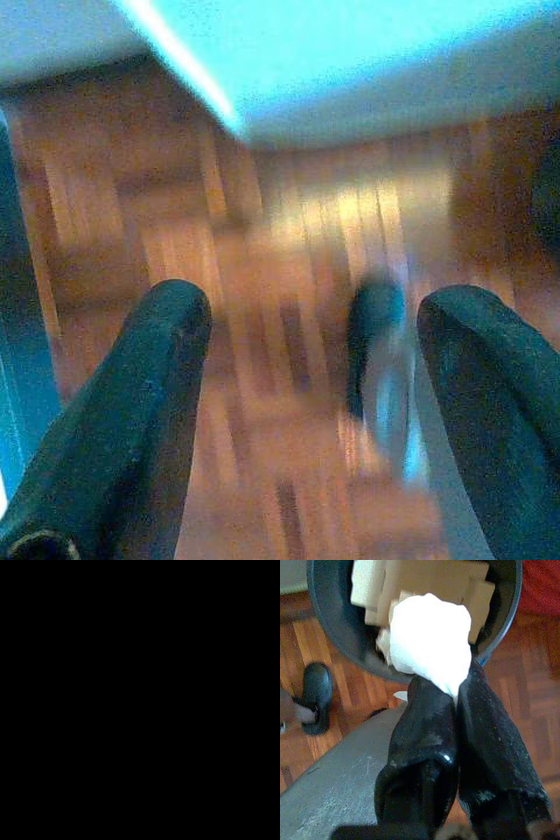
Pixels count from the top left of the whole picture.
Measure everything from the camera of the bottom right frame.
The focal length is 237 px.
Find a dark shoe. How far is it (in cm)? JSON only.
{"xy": [317, 688], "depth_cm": 62.2}
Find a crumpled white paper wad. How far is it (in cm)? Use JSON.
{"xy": [429, 641], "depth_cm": 6.7}
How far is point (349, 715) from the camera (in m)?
0.662
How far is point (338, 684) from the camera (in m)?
0.651
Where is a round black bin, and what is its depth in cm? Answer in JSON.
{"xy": [332, 624], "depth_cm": 35.0}
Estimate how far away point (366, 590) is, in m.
0.439
